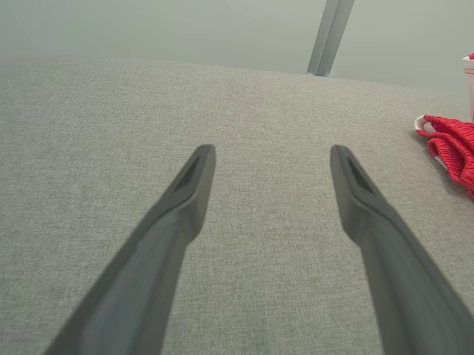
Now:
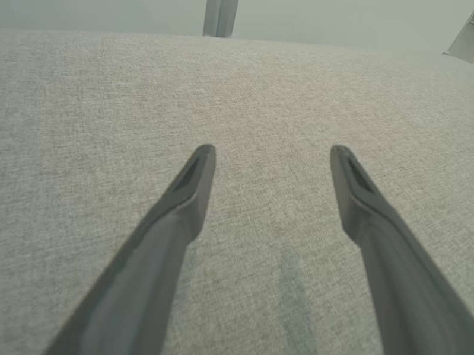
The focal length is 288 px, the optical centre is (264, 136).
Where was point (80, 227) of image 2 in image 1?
[264, 160]
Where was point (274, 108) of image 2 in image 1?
[361, 124]
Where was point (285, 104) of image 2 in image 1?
[369, 123]
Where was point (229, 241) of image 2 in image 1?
[331, 181]
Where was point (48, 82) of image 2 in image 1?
[236, 96]
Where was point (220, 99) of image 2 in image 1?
[328, 115]
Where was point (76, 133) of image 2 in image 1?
[255, 122]
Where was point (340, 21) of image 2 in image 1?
[430, 66]
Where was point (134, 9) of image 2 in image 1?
[260, 51]
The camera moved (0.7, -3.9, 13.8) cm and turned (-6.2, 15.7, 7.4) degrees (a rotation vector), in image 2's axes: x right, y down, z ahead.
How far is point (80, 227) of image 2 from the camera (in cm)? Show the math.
In image 1: (264, 160)
Lens distortion: too large to triangulate
Depth by eye ≈ 11.7 cm
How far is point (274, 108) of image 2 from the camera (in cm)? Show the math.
In image 1: (361, 124)
Lens distortion: small
Corrected for the turn = (361, 124) rotated by (6.2, -15.7, -7.4) degrees = (275, 87)
Disparity in y = 87 - 108 = -21 px
Pixels from centre = 87 - 136 = -49 px
Depth = (focal length · move down - pixels from centre · move ahead) / disparity = (288 · (-3.9) - (-49) · 13.8) / (-21) = (-1123.2 - (-676.2)) / (-21) = -447 / (-21) = 21.3 cm
